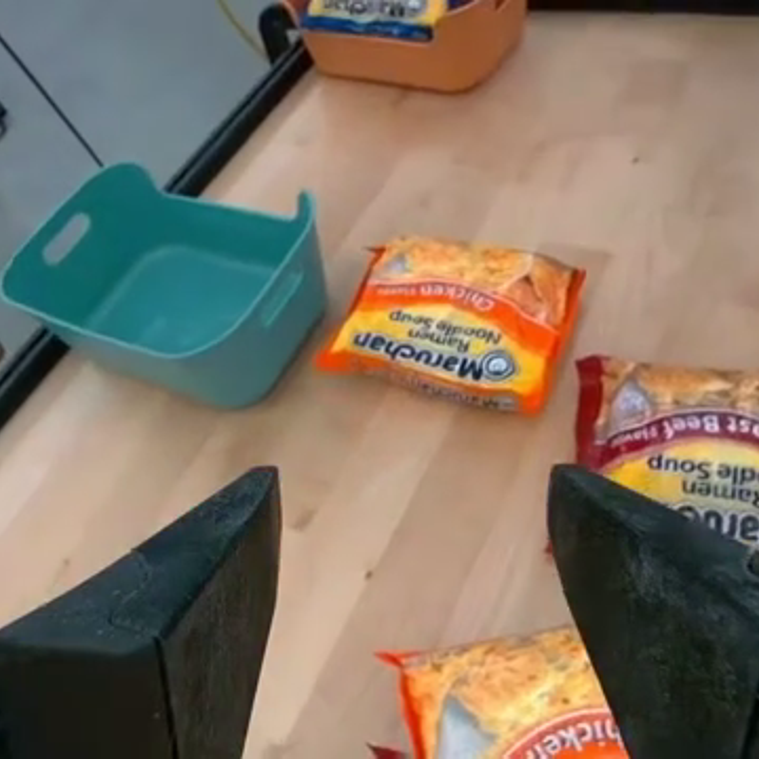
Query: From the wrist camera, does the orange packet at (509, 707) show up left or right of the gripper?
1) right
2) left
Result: 1
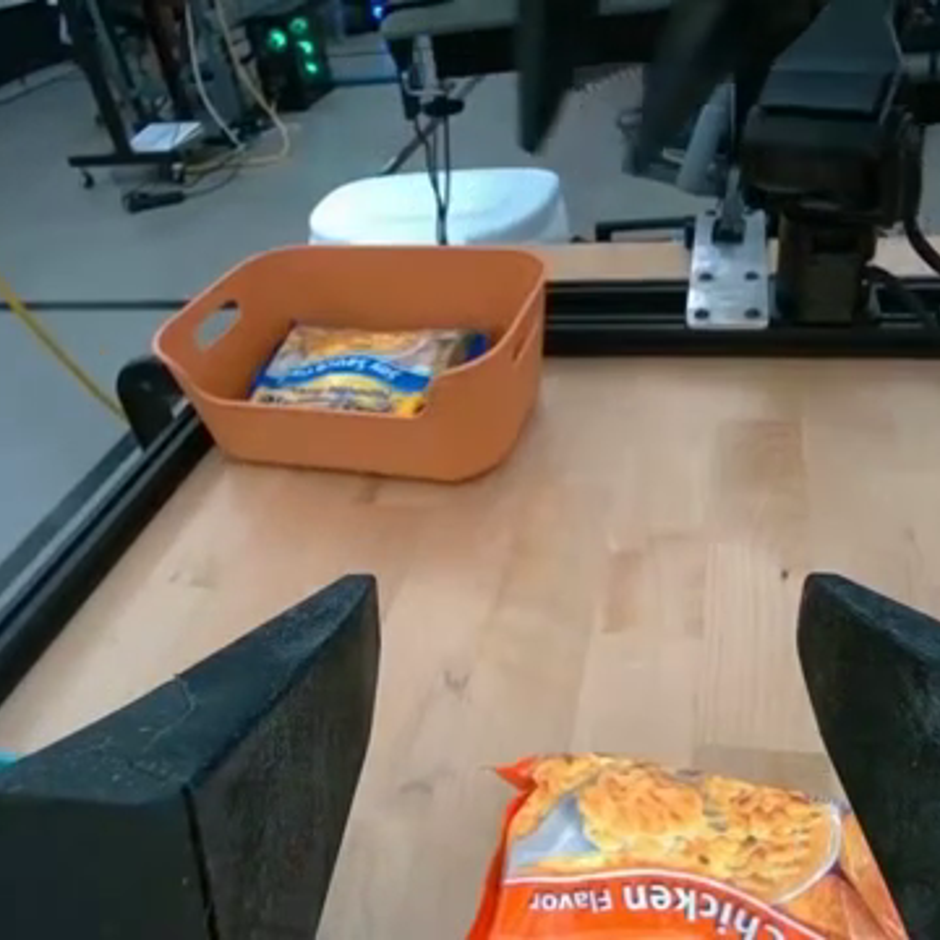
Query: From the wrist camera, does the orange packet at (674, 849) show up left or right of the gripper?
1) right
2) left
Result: 1
